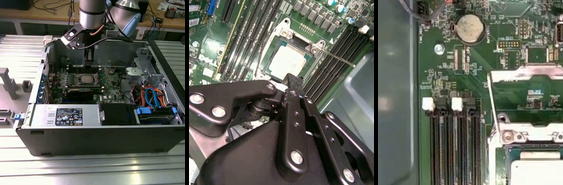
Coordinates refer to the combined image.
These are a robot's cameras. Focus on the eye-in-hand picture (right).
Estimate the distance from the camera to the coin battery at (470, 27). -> The camera is separated from the coin battery at (470, 27) by 0.23 metres.
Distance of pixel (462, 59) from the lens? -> Along the camera's viewing axis, pixel (462, 59) is 0.24 metres out.
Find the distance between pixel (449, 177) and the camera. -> Pixel (449, 177) is at a depth of 0.24 metres.
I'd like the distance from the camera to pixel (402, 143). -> Relative to the camera, pixel (402, 143) sits at a depth of 0.22 metres.
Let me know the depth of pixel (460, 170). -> Pixel (460, 170) has a depth from the camera of 0.23 metres.
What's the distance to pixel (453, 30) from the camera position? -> Looking through the camera, pixel (453, 30) is about 0.23 metres away.
